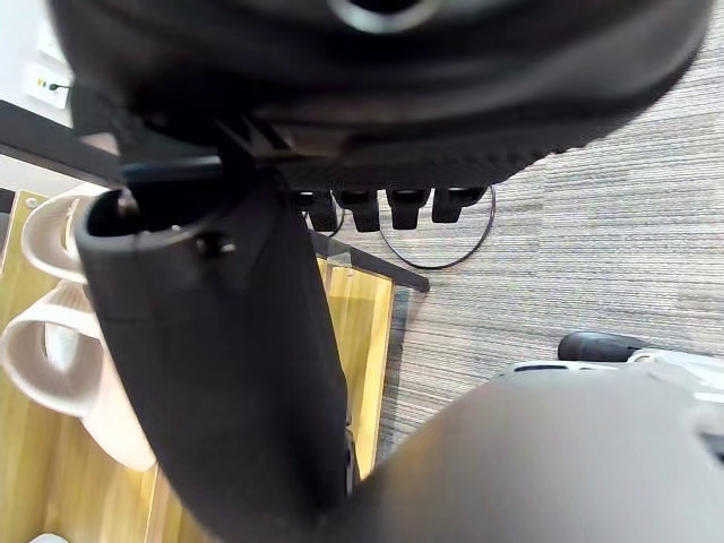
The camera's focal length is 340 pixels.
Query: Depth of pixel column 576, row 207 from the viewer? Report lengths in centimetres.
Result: 53.0 cm
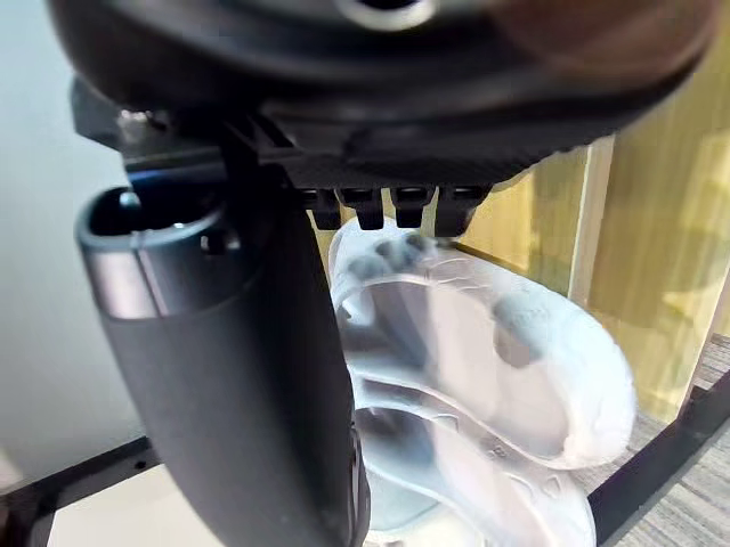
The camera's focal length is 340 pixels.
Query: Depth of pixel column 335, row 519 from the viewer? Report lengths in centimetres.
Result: 7.7 cm
